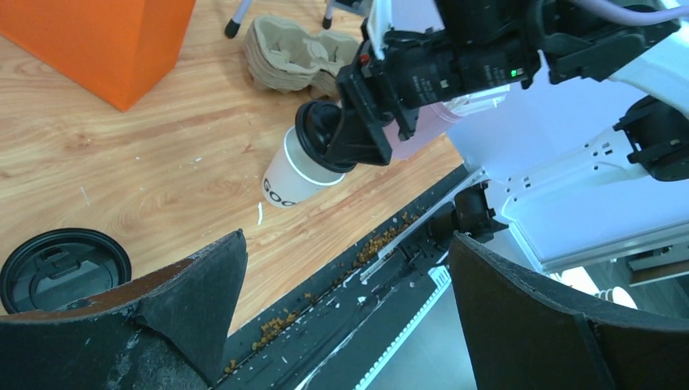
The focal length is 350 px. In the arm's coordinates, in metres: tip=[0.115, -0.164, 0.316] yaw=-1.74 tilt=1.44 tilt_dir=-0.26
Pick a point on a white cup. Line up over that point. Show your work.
White cup: pixel (295, 178)
Going straight down, the gripper lands at: (188, 334)
Gap right in the image ≈ 0.063 m
Gap up in the image ≈ 0.171 m
Image right, in the arm's axes = (cos(yaw), sin(yaw)) = (cos(-1.74), sin(-1.74)) = (-0.168, -0.986)
Image up, in the arm's axes = (-sin(yaw), cos(yaw)) = (0.986, -0.168)
Move = gap right × image right + gap up × image up = 0.063 × (-0.168, -0.986) + 0.171 × (0.986, -0.168) = (0.158, -0.091) m
New position = tip + move = (0.115, -0.164) + (0.158, -0.091) = (0.273, -0.255) m
Length of the move = √(0.158² + (-0.091)²) = 0.182 m
Lined up before moving (within 0.02 m)? 0.182 ≥ 0.02, so no
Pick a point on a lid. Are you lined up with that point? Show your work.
Lid: pixel (67, 264)
Going straight down, the gripper lands at: (188, 334)
Gap right in the image ≈ -0.123 m
Gap up in the image ≈ 0.046 m
Image right, in the arm's axes = (cos(yaw), sin(yaw)) = (cos(-1.74), sin(-1.74)) = (-0.168, -0.986)
Image up, in the arm's axes = (-sin(yaw), cos(yaw)) = (0.986, -0.168)
Move = gap right × image right + gap up × image up = -0.123 × (-0.168, -0.986) + 0.046 × (0.986, -0.168) = (0.066, 0.114) m
New position = tip + move = (0.115, -0.164) + (0.066, 0.114) = (0.181, -0.050) m
Length of the move = √(0.066² + 0.114²) = 0.132 m
Lined up (within 0.02 m)? 0.132 ≥ 0.02, so no
